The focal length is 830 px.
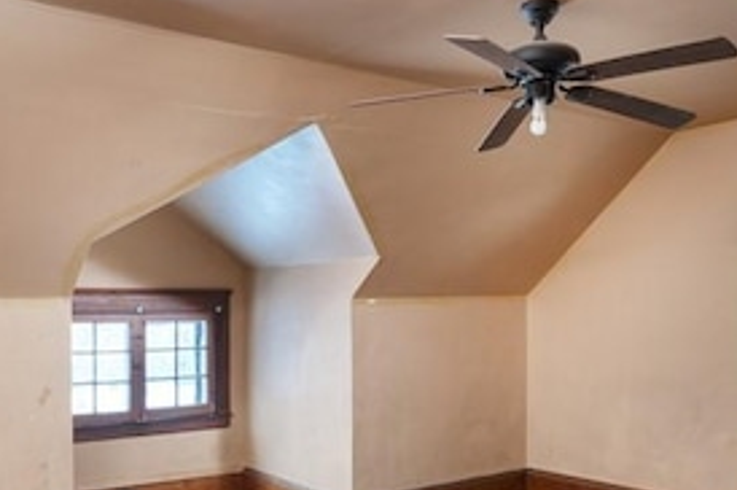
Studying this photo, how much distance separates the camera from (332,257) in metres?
5.57

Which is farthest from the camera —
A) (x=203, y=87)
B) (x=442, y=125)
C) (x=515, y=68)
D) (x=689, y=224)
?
(x=689, y=224)

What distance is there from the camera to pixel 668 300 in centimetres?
537

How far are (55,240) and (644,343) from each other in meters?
3.69

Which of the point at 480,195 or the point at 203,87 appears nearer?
the point at 203,87

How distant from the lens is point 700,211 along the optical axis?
5.23 metres

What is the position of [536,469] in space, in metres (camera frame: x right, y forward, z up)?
(1.28, 6.12, -1.72)

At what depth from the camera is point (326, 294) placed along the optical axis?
566 centimetres

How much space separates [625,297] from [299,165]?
2451 mm

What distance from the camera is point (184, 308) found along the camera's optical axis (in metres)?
6.27

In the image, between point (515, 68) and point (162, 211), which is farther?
point (162, 211)

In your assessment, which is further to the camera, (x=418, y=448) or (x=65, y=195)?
(x=418, y=448)

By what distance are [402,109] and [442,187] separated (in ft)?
2.48

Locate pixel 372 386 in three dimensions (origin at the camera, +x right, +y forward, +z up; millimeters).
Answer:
(32, 5447, -950)

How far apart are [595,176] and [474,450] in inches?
83.2

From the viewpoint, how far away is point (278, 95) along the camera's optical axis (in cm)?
397

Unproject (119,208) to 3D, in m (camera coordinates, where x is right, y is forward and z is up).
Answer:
(-1.21, 4.15, 0.16)

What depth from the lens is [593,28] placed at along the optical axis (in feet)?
11.2

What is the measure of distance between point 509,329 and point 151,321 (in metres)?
2.66

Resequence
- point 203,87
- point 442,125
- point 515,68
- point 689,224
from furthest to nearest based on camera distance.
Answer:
point 689,224
point 442,125
point 203,87
point 515,68

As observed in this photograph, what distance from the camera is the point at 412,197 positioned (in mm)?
4869

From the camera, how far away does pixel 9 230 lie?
3950 millimetres

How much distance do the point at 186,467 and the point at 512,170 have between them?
10.8ft
